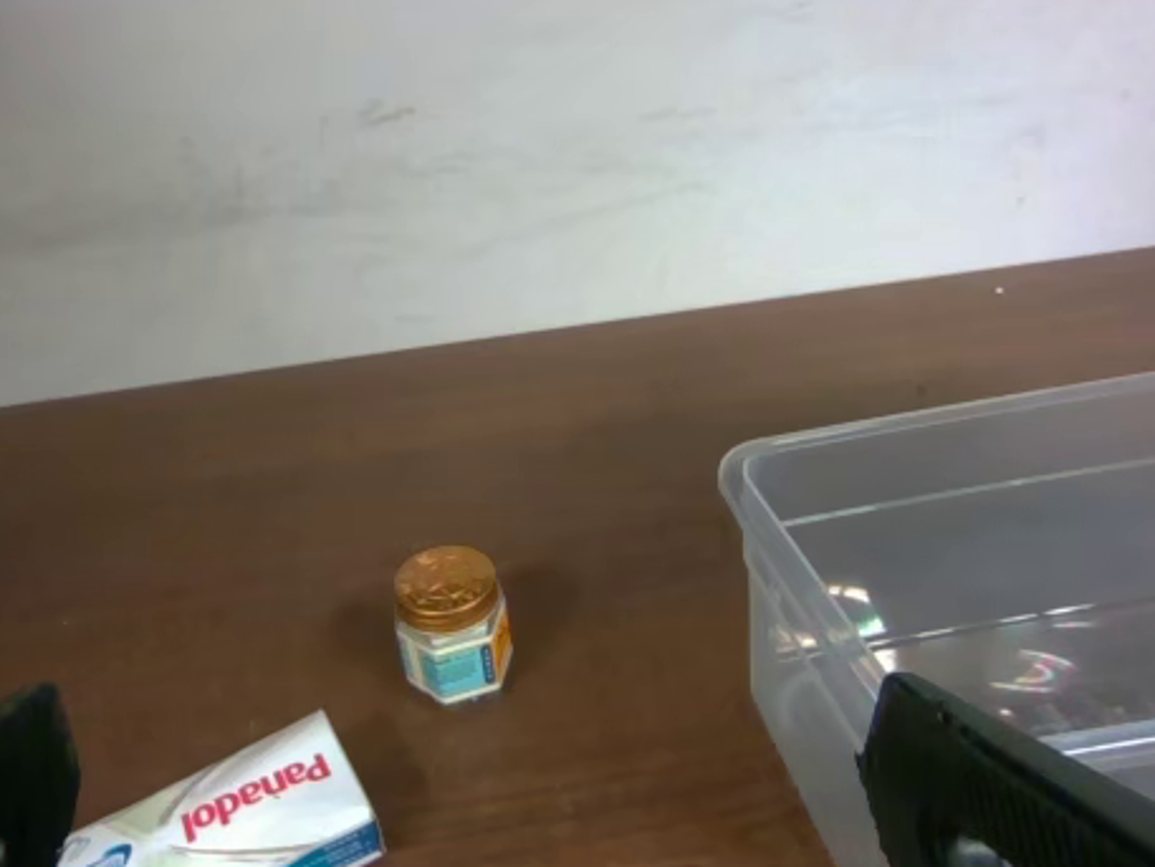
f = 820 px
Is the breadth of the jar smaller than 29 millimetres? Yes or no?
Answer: no
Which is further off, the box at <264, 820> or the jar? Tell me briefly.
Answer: I'd go with the jar.
